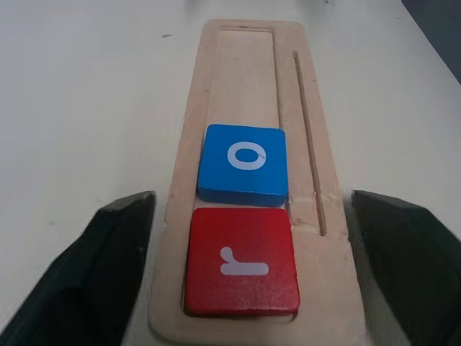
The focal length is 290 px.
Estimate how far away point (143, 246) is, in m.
0.09
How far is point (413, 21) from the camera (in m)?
0.20
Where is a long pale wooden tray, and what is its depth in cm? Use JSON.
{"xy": [253, 78], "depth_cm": 15.3}
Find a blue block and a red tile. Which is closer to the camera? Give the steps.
Blue block: pixel (243, 158), depth ≈ 10.6 cm
Red tile: pixel (256, 284), depth ≈ 7.9 cm
Depths: 7.9 < 10.6
Closer: red tile
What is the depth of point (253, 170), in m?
0.10
